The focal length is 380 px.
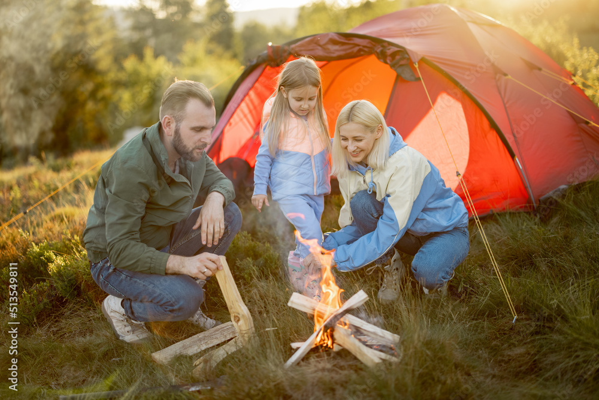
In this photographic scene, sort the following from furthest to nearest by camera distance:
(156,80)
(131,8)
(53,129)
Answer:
(131,8)
(156,80)
(53,129)

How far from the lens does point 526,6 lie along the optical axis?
12.4 meters

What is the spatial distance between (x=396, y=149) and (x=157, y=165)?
1448 mm

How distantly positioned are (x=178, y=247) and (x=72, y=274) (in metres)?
1.00

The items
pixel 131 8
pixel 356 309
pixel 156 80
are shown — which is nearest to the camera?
pixel 356 309

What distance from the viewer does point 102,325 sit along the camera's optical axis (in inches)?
101

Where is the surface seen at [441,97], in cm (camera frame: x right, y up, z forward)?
(132, 95, 356)

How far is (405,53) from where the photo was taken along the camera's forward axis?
3.29m

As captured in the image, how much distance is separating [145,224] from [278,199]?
103 centimetres

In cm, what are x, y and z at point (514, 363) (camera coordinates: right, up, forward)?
(106, -80, 189)

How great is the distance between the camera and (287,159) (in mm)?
2973

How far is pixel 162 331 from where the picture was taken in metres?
2.46

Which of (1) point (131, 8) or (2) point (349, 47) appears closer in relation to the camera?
(2) point (349, 47)

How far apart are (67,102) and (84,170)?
11554 mm

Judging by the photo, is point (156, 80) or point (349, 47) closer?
point (349, 47)

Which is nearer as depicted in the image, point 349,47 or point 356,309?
point 356,309

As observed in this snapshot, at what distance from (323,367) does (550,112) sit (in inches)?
135

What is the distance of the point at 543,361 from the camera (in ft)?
6.14

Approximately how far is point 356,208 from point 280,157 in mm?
777

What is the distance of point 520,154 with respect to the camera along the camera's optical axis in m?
3.51

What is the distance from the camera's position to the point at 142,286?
2197 millimetres

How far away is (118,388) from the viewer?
207cm

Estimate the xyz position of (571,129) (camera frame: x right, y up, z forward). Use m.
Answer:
(2.67, 0.69, 3.75)
